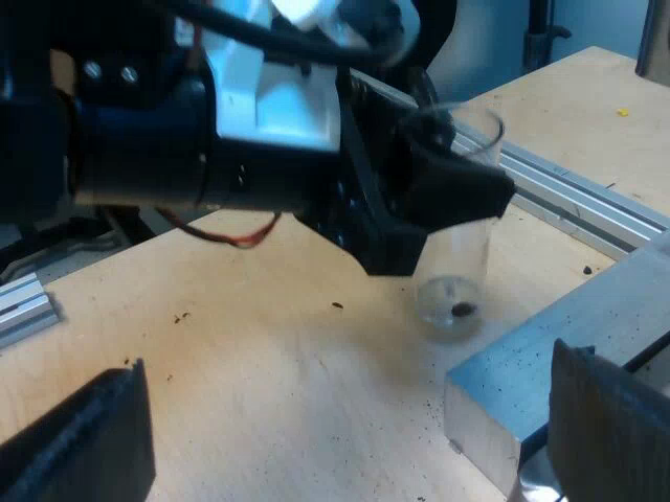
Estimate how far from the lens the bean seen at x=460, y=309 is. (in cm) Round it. 35cm.
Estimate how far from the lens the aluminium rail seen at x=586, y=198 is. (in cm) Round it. 45cm.
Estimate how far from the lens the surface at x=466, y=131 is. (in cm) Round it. 32cm.
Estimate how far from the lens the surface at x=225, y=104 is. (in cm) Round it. 23cm.
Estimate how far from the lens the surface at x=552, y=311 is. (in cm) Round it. 34cm.
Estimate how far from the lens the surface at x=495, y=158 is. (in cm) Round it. 31cm.
